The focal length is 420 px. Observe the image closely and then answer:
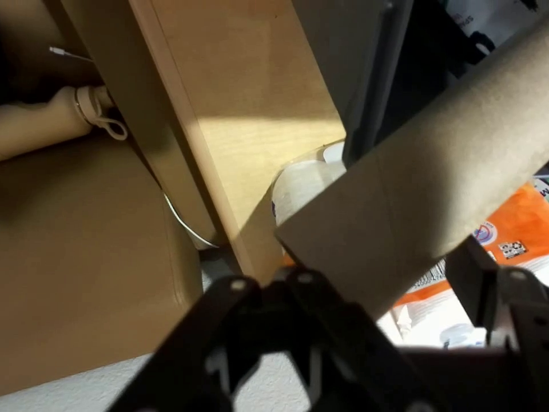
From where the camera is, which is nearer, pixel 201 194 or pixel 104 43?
pixel 104 43

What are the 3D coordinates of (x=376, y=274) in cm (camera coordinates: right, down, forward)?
(3.3, 2.2, 13.3)

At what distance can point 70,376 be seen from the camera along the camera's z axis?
0.770 metres

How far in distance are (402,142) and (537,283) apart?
0.061 metres

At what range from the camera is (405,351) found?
0.310ft

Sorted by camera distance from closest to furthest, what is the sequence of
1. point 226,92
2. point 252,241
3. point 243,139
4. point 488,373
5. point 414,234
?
point 488,373, point 414,234, point 226,92, point 243,139, point 252,241

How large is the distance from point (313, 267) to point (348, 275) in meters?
0.011

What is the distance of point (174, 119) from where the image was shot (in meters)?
0.599

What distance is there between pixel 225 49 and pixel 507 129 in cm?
42.1

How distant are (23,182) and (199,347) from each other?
0.845 metres

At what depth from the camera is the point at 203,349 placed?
94 millimetres

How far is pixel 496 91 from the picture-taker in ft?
0.446

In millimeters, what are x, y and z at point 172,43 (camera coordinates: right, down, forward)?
(-115, -184, 490)

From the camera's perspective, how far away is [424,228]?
133 mm

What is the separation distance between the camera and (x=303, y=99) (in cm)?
55.8

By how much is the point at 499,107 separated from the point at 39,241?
768mm

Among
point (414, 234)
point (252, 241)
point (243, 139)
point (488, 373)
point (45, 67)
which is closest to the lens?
point (488, 373)

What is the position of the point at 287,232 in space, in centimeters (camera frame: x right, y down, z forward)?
(0.4, 0.9, 14.2)

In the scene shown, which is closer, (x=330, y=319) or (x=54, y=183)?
(x=330, y=319)

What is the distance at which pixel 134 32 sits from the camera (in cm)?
53.5

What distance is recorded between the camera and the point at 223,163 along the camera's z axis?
24.11 inches

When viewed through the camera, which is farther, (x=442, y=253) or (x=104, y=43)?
(x=104, y=43)

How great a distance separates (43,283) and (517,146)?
730mm
